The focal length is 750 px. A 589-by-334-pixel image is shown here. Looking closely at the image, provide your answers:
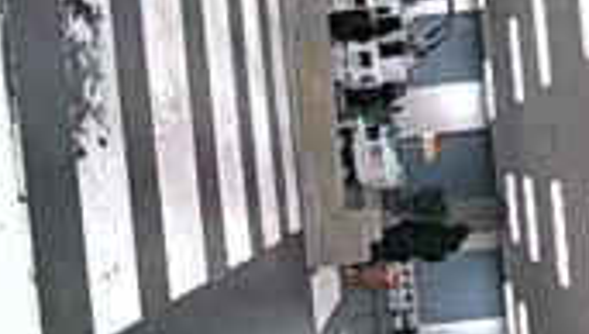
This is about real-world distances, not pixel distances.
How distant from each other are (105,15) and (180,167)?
3.003ft

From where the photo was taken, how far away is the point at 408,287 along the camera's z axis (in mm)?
14089

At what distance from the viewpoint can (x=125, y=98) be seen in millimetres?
3030

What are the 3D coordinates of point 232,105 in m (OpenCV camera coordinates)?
(-0.366, -0.381, 4.693)

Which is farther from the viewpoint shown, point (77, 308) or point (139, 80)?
point (139, 80)

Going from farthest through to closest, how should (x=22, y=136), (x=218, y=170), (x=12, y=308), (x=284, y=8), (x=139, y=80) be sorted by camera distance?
(x=284, y=8) → (x=218, y=170) → (x=139, y=80) → (x=22, y=136) → (x=12, y=308)

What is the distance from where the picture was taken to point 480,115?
1326.1 cm

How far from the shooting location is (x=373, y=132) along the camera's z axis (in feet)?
31.566

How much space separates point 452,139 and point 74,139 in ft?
37.602

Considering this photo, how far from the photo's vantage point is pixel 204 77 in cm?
413.1

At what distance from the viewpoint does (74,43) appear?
2.649 metres

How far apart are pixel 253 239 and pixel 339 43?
5.115m

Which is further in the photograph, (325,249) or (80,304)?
(325,249)

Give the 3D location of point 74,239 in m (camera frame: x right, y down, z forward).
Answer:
(-0.701, 0.234, 2.510)

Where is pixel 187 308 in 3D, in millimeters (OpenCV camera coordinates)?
(-482, 654, 3536)

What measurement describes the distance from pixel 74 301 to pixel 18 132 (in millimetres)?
579

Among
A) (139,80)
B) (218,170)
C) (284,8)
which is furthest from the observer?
(284,8)

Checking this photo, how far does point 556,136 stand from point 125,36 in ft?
20.925

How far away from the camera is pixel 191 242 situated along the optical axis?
364.8 centimetres

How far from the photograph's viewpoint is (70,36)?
2614 millimetres

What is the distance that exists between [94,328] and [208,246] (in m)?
1.366

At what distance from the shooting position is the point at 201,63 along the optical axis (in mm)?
4105

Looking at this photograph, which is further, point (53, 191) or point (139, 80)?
point (139, 80)
